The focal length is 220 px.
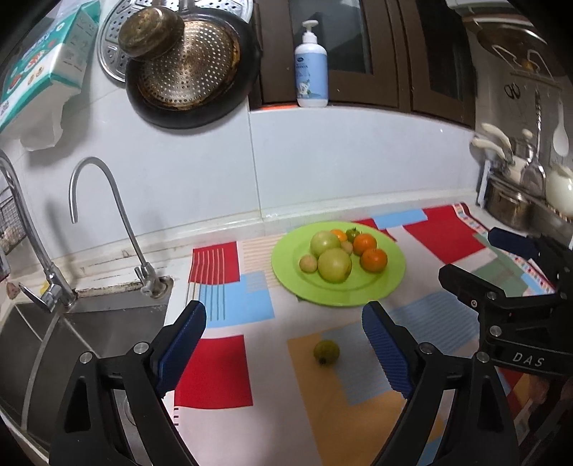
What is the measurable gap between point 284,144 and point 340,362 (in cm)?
34.8

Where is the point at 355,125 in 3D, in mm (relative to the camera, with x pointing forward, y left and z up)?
(367, -140, 228)

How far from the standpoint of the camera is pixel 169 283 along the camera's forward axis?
0.361 meters

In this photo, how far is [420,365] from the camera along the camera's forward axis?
0.061 m

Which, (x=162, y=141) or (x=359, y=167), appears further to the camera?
(x=359, y=167)

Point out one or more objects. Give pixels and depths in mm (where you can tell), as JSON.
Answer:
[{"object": "lime-green plate", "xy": [362, 292], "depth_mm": 284}, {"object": "pump bottle", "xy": [311, 68], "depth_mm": 299}, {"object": "small green fruit", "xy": [327, 352], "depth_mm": 205}, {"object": "steel sink", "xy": [72, 323]}, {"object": "pan", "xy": [186, 72], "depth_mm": 225}]

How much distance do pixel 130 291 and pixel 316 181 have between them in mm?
430

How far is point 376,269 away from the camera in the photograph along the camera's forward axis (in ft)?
1.024

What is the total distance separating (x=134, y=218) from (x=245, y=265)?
24.9 cm

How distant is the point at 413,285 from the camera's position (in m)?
0.296

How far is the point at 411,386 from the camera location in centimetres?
5.4

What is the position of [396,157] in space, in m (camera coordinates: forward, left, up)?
(0.419, -0.253, 0.191)

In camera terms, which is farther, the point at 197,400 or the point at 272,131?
the point at 272,131

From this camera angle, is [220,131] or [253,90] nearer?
[220,131]

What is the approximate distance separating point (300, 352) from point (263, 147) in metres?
0.325

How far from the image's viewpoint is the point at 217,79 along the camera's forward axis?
24.5 cm

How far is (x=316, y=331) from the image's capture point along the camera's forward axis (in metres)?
0.254

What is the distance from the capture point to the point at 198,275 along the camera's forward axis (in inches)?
13.61
